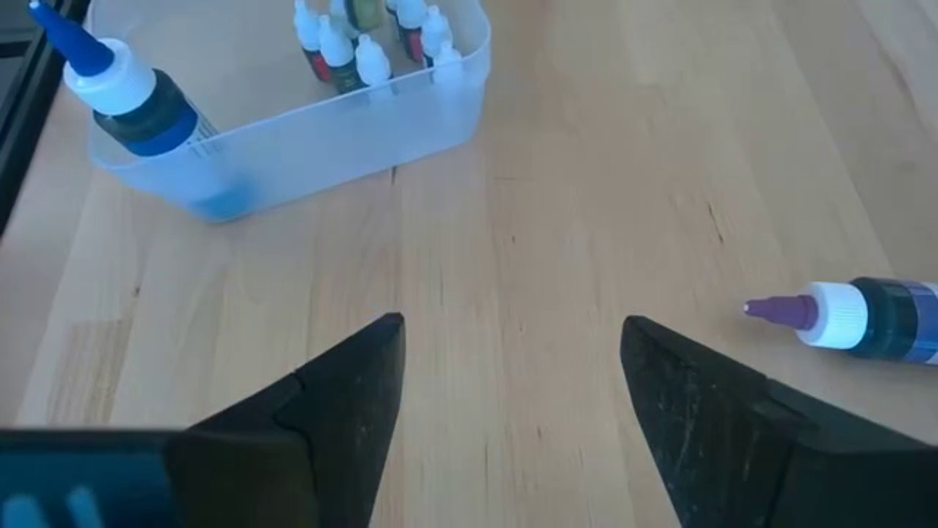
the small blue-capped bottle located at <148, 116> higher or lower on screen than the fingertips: higher
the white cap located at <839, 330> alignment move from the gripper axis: right 13.9 cm / down 3.7 cm
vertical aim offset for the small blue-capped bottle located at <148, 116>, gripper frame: up 4.4 cm
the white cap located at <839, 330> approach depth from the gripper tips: 7.2 cm
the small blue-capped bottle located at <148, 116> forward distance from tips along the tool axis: 10.7 cm
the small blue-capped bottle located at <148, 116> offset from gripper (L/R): left 14.2 cm
